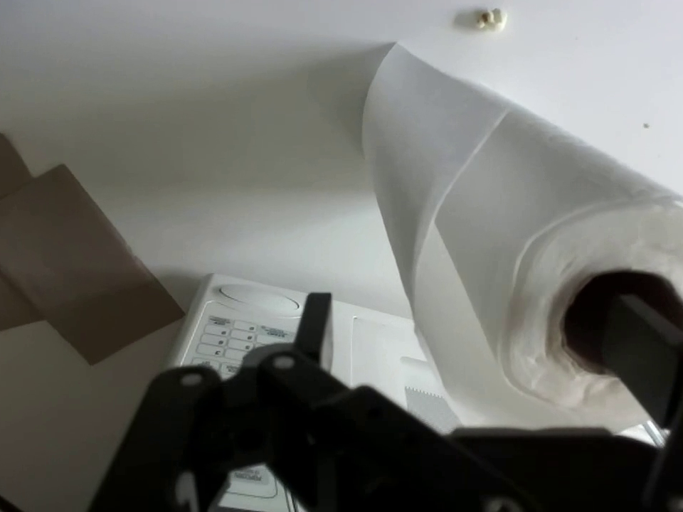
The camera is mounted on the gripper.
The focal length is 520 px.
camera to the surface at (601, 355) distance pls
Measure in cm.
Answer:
17.2cm
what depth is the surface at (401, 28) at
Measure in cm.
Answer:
38.2cm
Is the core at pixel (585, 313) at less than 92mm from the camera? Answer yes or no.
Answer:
no
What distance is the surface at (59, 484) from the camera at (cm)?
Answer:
56.8cm
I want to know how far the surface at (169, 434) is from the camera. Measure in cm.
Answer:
9.4cm
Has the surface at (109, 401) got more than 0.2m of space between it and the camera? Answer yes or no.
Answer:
yes
